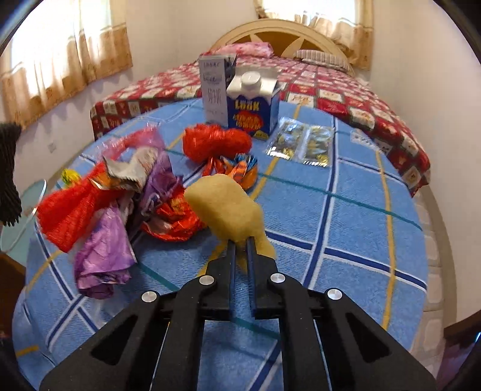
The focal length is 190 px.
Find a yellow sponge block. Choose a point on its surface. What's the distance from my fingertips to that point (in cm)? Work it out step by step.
Where the fingertips would meet: pixel (239, 248), depth ≈ 12.9 cm
Yellow sponge block: pixel (221, 204), depth ≈ 11.9 cm
Forward = object depth − fingertip depth = 11.9 − 12.9 = -1.0 cm
Right of the fingertips ≈ -1.2 cm
Down from the fingertips ≈ -3.2 cm
Total distance = √(forward² + right² + down²) = √((-1.0)² + (-1.2)² + (-3.2)²) = 3.6 cm
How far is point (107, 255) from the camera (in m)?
0.097
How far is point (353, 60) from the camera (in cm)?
142.9
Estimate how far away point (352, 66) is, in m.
1.506
